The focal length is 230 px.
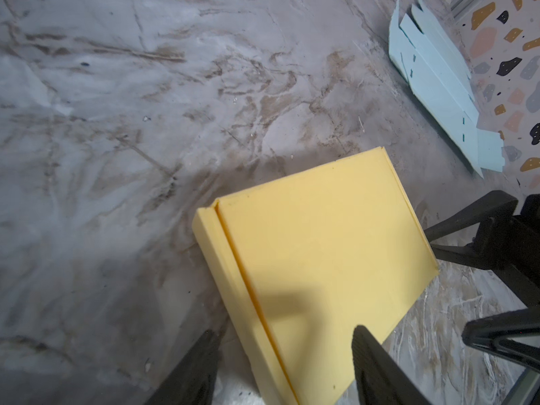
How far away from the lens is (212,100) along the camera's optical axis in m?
0.17

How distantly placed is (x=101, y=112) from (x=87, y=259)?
0.247ft

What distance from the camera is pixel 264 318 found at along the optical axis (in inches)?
3.79

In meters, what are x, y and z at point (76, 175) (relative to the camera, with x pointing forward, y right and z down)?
(0.121, -0.096, -0.012)

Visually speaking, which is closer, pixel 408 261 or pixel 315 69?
pixel 408 261

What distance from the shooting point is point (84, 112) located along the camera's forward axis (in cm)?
13.1

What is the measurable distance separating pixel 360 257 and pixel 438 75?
43.7 centimetres

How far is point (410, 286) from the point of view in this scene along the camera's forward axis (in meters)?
0.15

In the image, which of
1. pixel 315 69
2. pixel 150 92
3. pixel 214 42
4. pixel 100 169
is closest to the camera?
pixel 100 169

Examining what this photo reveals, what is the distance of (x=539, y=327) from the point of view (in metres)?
0.10

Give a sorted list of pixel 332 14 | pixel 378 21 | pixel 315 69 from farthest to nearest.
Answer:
1. pixel 378 21
2. pixel 332 14
3. pixel 315 69

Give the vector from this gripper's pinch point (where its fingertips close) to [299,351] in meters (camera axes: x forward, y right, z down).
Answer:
(0.007, 0.008, 0.007)

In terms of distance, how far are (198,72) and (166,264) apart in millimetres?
127

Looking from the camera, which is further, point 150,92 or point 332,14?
point 332,14

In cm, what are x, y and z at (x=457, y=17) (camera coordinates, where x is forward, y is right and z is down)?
(60.5, 51.0, -46.7)

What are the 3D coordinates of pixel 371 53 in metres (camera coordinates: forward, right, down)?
(0.304, 0.136, -0.185)

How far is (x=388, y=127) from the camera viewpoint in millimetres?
271

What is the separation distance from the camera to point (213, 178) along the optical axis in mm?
153

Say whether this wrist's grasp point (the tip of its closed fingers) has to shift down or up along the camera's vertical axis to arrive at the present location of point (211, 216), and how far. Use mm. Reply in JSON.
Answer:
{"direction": "up", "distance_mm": 49}

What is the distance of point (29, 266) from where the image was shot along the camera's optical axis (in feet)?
0.34

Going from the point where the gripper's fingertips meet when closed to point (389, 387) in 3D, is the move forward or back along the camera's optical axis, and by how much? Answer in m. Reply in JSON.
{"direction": "back", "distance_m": 0.033}

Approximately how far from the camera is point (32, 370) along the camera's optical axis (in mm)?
95

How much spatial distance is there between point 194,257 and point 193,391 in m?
0.07

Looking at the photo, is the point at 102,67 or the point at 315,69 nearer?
the point at 102,67

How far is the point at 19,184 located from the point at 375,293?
0.609 ft

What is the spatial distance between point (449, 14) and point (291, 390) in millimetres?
809

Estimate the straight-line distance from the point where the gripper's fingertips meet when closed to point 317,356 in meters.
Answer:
0.02
